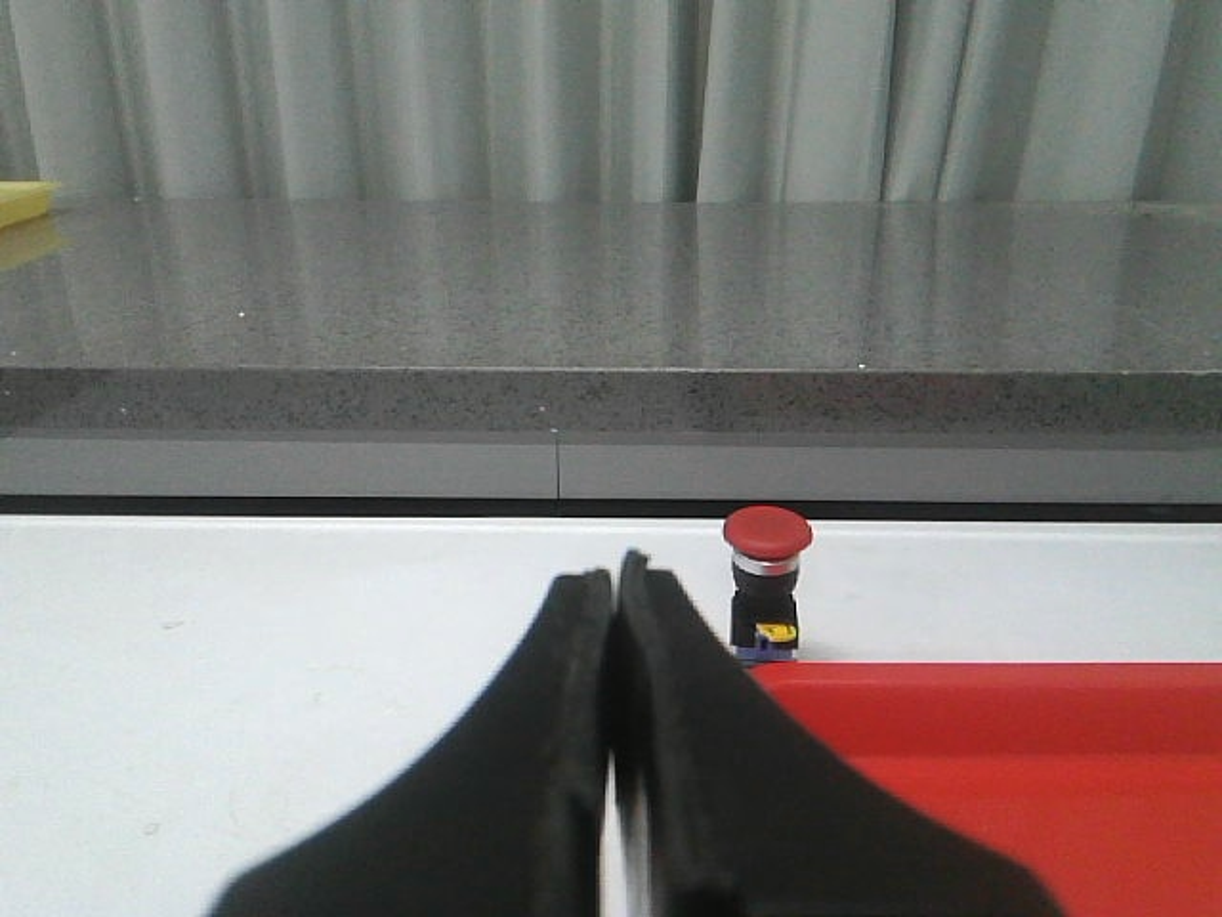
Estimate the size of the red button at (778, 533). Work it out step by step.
True span ~ 3.7 cm
Edges: (724, 533), (810, 533)
Apparent span = 810 - 724 = 86 px
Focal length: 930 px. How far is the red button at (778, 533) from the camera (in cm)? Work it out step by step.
Distance = focal length * true span / apparent span = 930 * 3.7 / 86 = 40.0 cm
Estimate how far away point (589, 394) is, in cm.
54.1
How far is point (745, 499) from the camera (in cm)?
58.1
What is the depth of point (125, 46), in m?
1.096
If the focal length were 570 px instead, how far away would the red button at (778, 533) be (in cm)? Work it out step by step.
Distance = focal length * true span / apparent span = 570 * 3.7 / 86 = 24.5 cm
